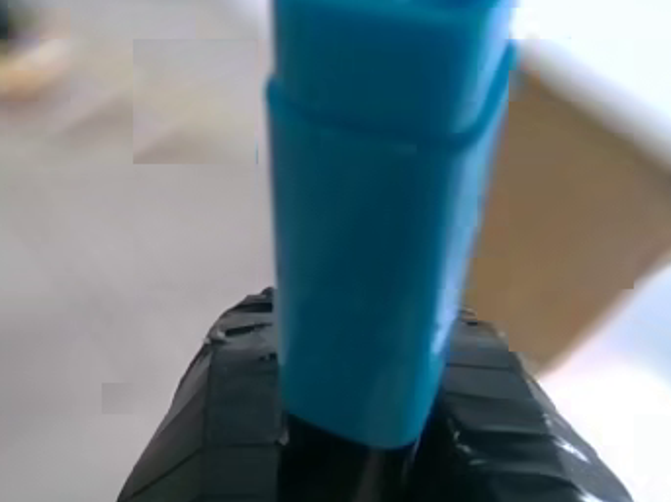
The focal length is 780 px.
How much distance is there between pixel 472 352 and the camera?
0.248 feet

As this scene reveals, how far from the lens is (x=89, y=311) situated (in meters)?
0.294

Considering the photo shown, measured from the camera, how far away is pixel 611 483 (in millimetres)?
65

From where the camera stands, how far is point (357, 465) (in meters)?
0.065

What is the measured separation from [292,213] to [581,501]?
0.105 feet

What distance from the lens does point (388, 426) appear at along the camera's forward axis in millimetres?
62

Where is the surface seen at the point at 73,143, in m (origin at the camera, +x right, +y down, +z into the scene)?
(-0.134, -0.055, 0.382)

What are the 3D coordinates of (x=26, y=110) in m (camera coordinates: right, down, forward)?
(-0.157, -0.072, 0.377)

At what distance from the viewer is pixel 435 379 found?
6.2 centimetres

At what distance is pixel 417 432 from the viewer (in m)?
0.064

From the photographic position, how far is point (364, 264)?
2.19 inches
